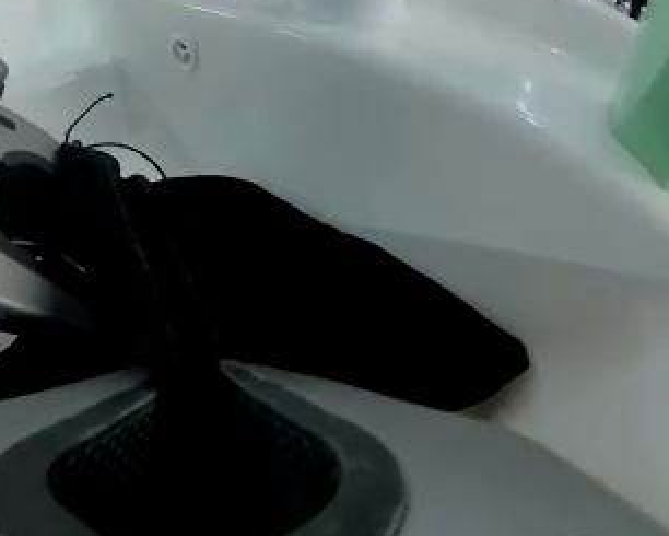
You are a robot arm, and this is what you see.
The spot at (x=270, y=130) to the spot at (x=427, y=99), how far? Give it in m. 0.088
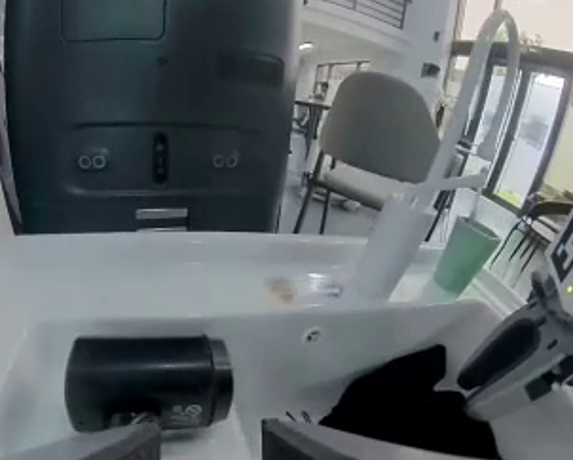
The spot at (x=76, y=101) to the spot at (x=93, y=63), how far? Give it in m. 0.064
